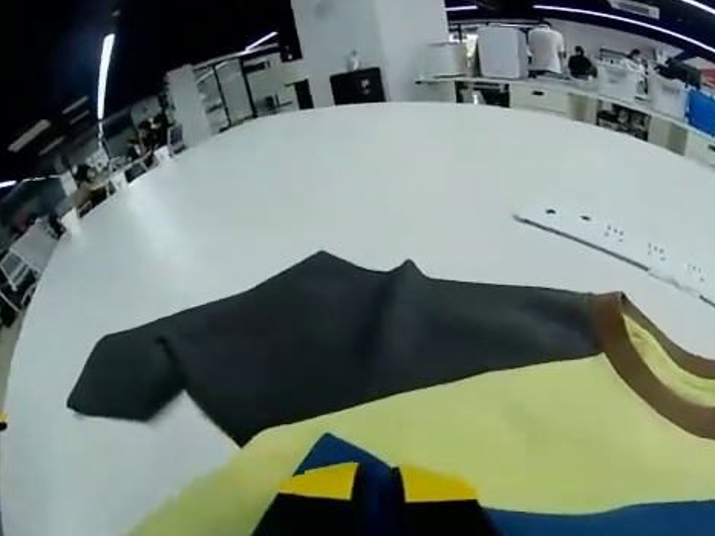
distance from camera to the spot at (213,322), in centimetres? 19.6 centimetres
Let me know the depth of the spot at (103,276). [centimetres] 36.6 centimetres
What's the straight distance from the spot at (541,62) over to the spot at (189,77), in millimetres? 5508 millimetres
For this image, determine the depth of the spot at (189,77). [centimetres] 455.4 centimetres
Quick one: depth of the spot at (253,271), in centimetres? 26.3 centimetres
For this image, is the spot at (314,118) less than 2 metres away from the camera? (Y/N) Y
